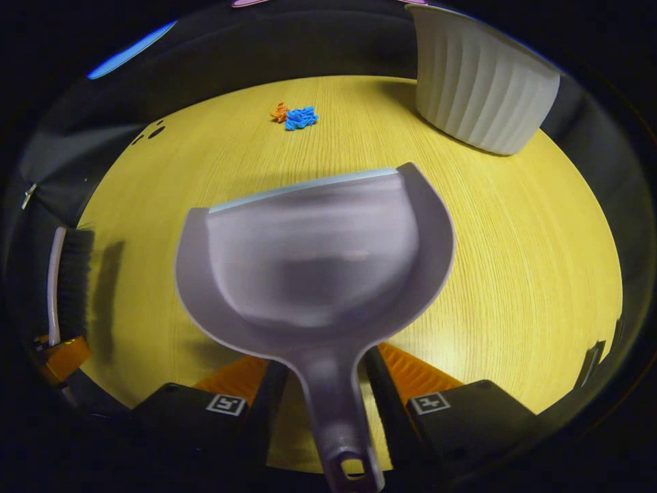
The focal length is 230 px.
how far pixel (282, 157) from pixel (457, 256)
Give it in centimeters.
Best guess: 20.9 cm.

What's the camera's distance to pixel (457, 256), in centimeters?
About 15.6 cm.

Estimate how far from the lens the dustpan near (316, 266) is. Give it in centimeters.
Estimated at 16.1 cm.

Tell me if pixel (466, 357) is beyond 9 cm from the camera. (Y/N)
Y

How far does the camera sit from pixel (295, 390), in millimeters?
About 121 mm.

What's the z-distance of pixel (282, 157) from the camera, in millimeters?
Looks like 224 mm.

